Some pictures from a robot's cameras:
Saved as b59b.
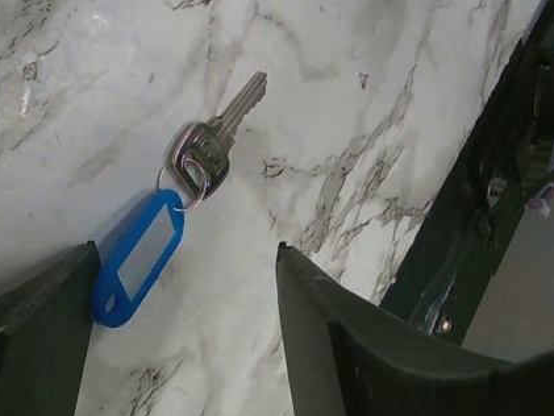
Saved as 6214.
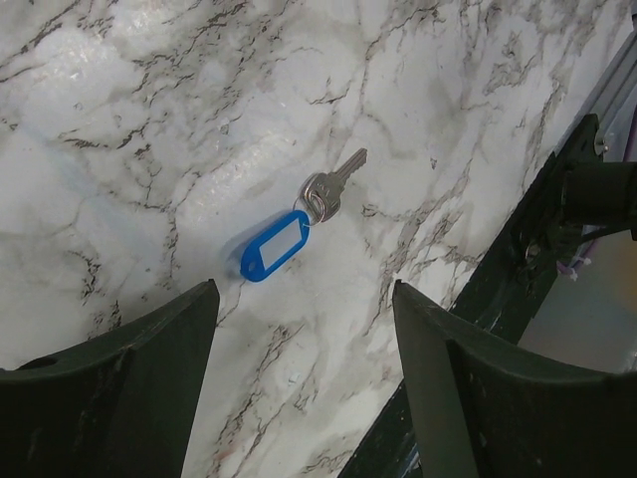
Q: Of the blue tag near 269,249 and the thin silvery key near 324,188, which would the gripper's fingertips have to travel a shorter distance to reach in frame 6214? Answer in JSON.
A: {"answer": "blue tag"}
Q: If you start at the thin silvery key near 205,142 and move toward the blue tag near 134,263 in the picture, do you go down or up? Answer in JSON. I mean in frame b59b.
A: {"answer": "down"}
